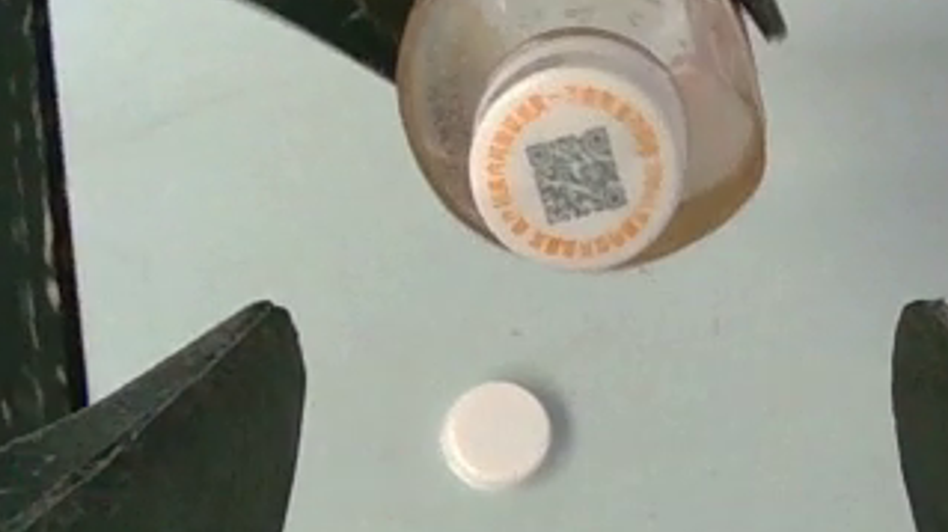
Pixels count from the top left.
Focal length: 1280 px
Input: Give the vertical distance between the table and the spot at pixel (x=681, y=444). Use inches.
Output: 0.0 in
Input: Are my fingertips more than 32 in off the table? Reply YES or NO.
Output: NO
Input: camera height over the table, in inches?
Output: 18.3 in
